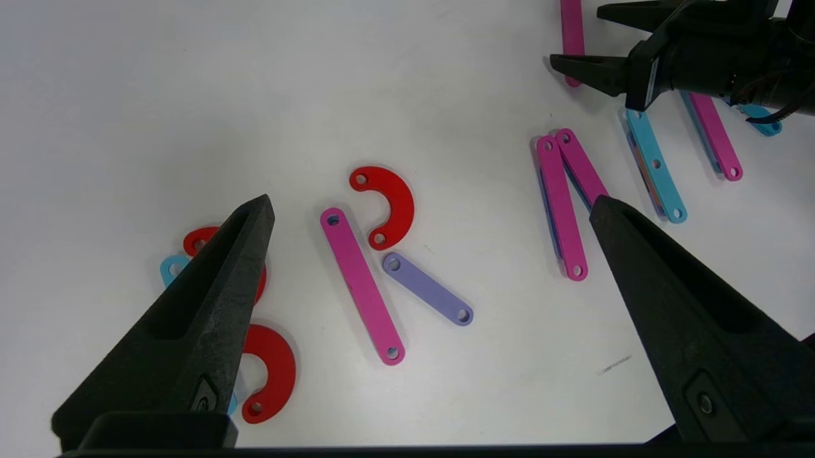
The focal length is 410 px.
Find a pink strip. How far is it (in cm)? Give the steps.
Pixel: (366, 296)
Endpoints: (327, 208), (396, 364)
Span in pixels = sqrt((396 - 327)**2 + (364 - 208)**2) = 171 px
Real span ~ 13.1 cm
Depth = focal length * real span / span in pixels = 410 * 13.1 / 171 = 31.4 cm
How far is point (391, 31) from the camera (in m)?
0.357
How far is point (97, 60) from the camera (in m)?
0.308
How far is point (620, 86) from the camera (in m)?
0.330
